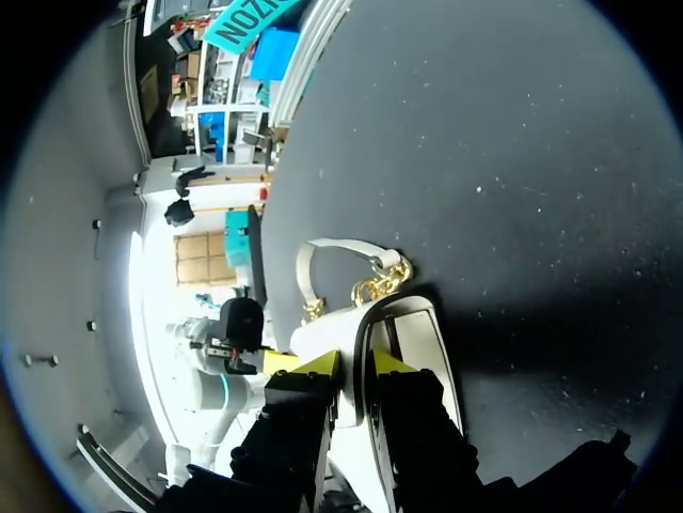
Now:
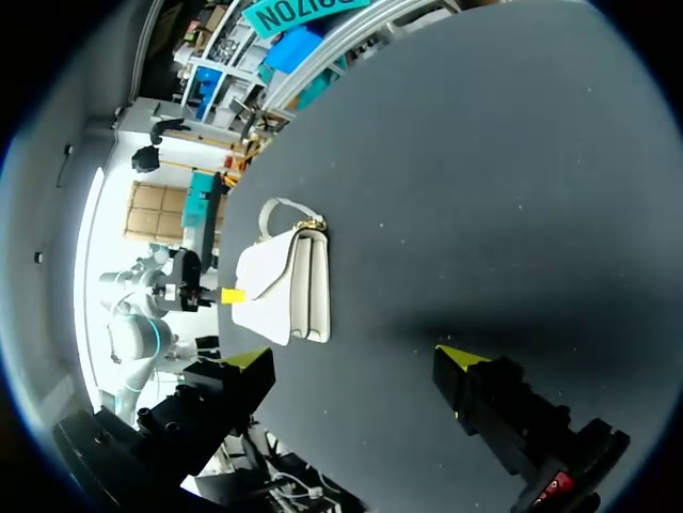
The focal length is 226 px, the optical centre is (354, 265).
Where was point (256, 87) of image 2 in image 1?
[264, 114]
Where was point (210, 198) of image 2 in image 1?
[250, 232]
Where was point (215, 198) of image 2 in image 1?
[255, 230]
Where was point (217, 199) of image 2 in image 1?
[257, 230]
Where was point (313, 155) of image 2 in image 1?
[326, 136]
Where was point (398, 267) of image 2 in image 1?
[539, 274]
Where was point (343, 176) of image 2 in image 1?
[374, 140]
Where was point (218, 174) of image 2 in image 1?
[251, 207]
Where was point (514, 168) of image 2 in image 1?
out of view
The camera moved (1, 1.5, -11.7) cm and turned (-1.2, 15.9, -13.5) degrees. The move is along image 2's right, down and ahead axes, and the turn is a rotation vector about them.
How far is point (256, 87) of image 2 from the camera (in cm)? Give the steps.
Same point in image 1: (264, 114)
Lens distortion: too large to triangulate
Depth ≈ 206.8 cm
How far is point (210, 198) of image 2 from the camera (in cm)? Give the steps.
Same point in image 1: (250, 232)
Lens distortion: too large to triangulate
Depth ≈ 121.0 cm
